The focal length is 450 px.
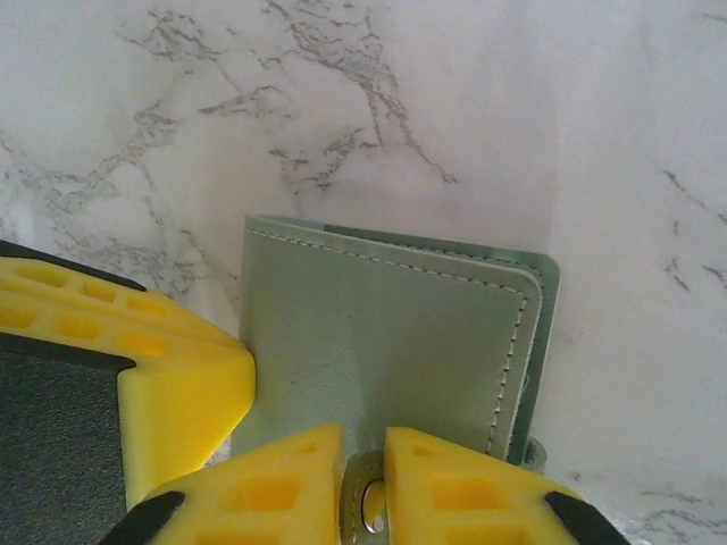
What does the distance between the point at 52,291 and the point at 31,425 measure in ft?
0.113

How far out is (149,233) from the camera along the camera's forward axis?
0.147 metres

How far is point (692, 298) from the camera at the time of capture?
8.7 cm

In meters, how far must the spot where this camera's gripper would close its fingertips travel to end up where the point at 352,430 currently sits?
0.006

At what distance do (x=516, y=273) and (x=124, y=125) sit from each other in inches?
5.28

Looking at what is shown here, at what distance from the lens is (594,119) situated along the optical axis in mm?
91

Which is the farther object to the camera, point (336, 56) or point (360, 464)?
point (336, 56)

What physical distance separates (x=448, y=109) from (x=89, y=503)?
107mm

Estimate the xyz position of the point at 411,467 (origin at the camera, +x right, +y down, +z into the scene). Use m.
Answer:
(0.008, 0.031, 0.071)

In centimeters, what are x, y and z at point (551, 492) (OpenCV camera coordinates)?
(2.7, 3.1, 6.4)

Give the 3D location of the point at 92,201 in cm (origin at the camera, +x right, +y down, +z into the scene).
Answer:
(-9.6, -2.6, 15.7)

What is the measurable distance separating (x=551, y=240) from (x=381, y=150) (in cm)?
4.5

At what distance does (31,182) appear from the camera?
0.557 feet

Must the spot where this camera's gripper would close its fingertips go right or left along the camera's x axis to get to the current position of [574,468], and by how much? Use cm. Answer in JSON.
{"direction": "right", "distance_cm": 4.7}

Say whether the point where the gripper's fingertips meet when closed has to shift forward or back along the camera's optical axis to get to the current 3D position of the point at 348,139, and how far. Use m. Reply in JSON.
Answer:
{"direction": "forward", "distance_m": 0.021}

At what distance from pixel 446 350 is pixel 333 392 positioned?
2.9cm

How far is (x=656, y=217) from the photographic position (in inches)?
3.48

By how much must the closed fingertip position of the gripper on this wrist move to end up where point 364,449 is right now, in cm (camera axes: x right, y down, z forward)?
(0.0, 0.2, 0.4)

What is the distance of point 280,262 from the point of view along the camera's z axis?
0.344 feet

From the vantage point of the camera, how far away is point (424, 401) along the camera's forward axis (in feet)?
0.293

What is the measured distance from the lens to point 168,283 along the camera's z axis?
0.145m

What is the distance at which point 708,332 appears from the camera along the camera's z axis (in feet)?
0.285

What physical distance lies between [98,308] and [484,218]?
0.292 ft

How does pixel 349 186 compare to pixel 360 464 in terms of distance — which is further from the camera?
pixel 349 186

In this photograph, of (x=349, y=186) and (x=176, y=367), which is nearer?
(x=176, y=367)
